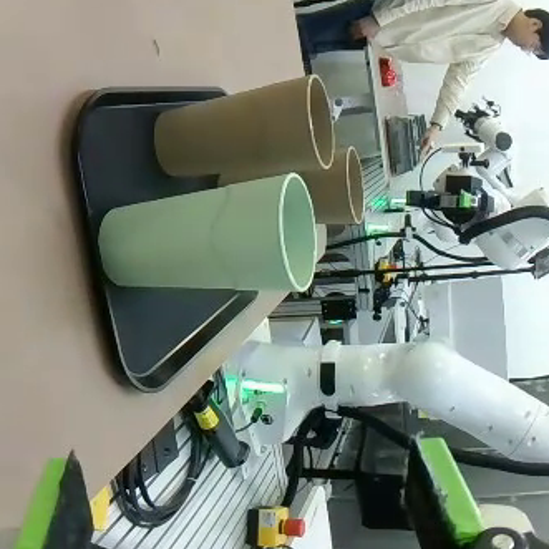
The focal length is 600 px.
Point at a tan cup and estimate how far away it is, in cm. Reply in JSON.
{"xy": [244, 125], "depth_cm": 51.5}
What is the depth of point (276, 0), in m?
0.969
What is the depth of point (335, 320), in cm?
275.6
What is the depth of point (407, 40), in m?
2.265
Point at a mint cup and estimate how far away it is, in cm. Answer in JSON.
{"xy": [213, 233], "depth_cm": 42.0}
